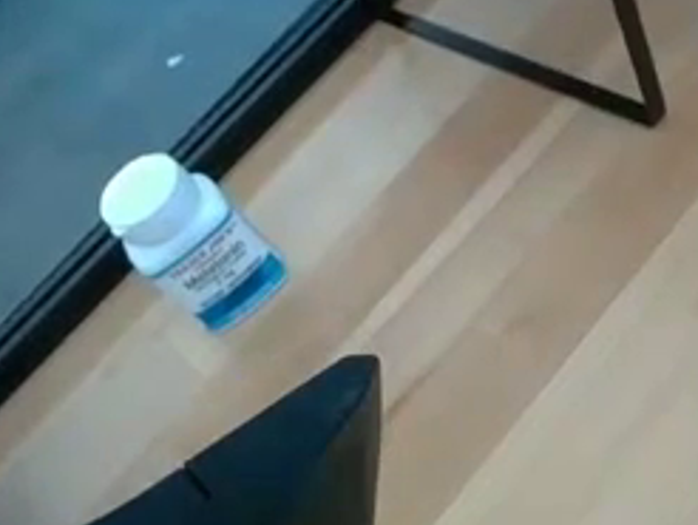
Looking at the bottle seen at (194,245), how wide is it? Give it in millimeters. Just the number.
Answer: 49
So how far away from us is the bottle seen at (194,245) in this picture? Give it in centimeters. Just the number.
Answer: 40.7
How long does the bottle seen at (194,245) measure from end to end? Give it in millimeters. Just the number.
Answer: 88
